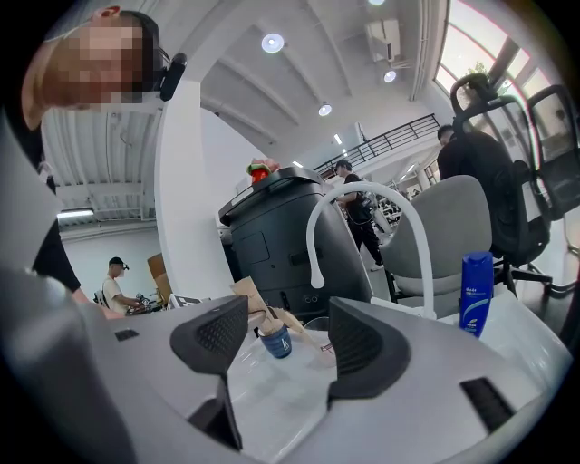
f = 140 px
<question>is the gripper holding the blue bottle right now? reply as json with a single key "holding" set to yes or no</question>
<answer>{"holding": "no"}</answer>
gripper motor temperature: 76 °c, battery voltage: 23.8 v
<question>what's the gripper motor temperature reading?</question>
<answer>the gripper motor temperature is 76 °c.</answer>
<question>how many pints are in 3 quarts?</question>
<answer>6 pints</answer>
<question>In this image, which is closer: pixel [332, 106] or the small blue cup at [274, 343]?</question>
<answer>small blue cup at [274, 343]</answer>
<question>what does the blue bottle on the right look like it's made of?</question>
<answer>it looks like it's made of plastic.</answer>
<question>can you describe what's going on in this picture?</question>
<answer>it's a fisheye view from a gripper, with its two dark textured fingers reaching over a white surface that has a few small items on it. behind that there are chairs, a big dark boxy object and several people in a bright indoor space. the room has a high white ceiling with round lights and a railing along an upper level.</answer>
